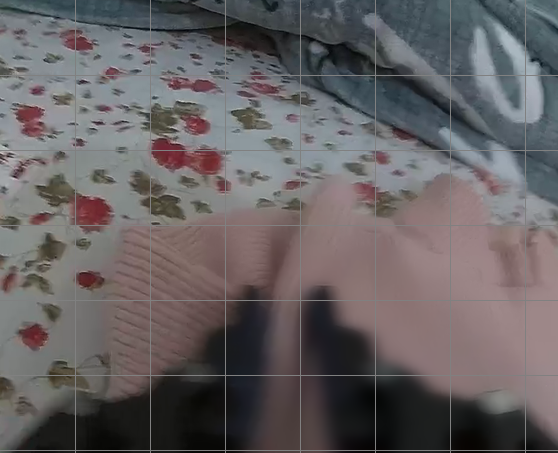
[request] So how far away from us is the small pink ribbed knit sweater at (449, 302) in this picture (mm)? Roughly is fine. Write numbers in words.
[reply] one hundred fifty-three millimetres
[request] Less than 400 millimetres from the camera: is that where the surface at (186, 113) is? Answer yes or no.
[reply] yes
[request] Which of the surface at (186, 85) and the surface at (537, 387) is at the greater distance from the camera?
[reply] the surface at (186, 85)
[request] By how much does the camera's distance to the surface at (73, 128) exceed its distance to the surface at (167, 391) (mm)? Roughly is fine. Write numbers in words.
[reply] one hundred twenty millimetres
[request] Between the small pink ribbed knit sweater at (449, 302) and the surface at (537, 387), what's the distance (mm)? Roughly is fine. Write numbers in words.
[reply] sixty-eight millimetres
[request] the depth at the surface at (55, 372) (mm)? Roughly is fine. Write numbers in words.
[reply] one hundred eleven millimetres
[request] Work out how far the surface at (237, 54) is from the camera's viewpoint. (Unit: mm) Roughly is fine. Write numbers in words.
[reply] three hundred two millimetres
